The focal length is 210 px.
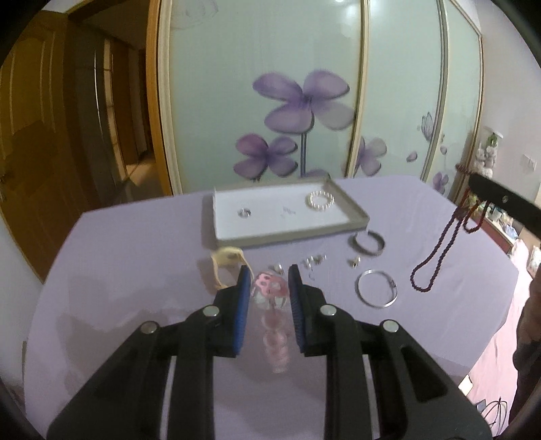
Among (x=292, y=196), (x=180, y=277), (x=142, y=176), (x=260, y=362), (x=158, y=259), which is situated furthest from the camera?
(x=142, y=176)

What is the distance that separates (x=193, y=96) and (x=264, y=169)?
16.67 inches

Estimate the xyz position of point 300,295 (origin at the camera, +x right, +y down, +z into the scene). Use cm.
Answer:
(1.3, 3.3, 8.7)

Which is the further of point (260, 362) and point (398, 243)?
point (398, 243)

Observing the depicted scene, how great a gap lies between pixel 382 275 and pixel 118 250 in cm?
47.7

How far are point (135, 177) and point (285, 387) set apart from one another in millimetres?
3010

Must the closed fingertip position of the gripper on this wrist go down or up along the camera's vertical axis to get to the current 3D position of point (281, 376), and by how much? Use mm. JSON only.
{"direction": "down", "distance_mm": 134}

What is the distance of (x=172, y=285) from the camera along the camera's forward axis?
27.3 cm

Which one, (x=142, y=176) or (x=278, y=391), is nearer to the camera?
(x=278, y=391)

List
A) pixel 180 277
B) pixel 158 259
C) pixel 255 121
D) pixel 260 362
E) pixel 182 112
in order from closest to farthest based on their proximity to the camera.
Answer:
pixel 260 362, pixel 180 277, pixel 158 259, pixel 182 112, pixel 255 121

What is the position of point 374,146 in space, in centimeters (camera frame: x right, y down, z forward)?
(57.5, -41.0, 98.2)

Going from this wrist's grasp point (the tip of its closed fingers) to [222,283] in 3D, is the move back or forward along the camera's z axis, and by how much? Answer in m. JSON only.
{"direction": "forward", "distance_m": 0.154}

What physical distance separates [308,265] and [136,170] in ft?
10.31

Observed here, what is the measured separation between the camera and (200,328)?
65 mm

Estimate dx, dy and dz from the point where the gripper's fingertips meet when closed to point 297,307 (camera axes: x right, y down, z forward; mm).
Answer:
(12, 2, -47)

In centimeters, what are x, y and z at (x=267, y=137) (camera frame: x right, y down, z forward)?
(-0.9, -33.7, 79.0)

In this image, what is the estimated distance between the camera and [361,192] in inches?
20.76

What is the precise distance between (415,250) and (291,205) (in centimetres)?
28.9

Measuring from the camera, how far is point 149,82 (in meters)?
0.51

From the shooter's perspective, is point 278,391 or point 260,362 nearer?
point 278,391

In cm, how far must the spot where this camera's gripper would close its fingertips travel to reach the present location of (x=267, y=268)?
18.5

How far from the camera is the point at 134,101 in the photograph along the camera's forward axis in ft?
7.66

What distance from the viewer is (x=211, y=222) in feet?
1.31

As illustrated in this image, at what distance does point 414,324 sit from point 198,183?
33.33 inches

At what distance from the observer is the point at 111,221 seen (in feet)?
1.27

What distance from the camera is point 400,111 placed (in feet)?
2.88

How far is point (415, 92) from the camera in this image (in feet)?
2.68
